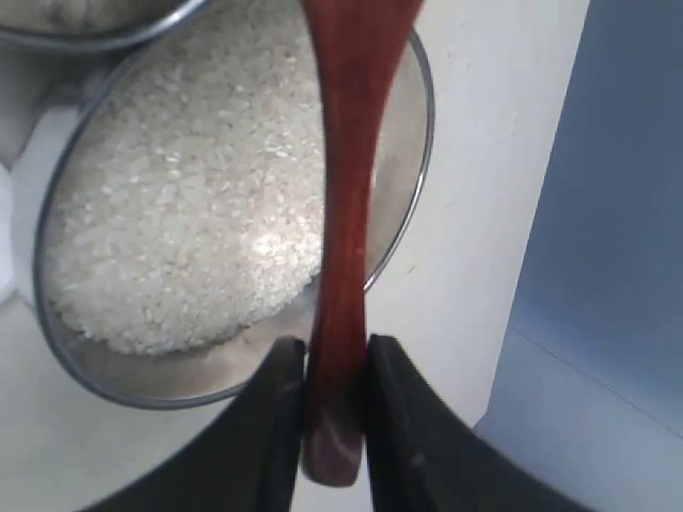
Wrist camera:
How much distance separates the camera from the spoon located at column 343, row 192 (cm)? approx. 9.4 cm
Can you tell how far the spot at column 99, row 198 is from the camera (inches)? approx. 5.4 in
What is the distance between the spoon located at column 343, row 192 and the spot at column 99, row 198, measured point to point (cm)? approx. 7.5 cm
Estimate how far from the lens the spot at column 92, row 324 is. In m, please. approx. 0.151 m
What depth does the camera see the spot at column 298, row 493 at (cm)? approx. 43.2 cm
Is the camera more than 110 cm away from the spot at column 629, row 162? nope
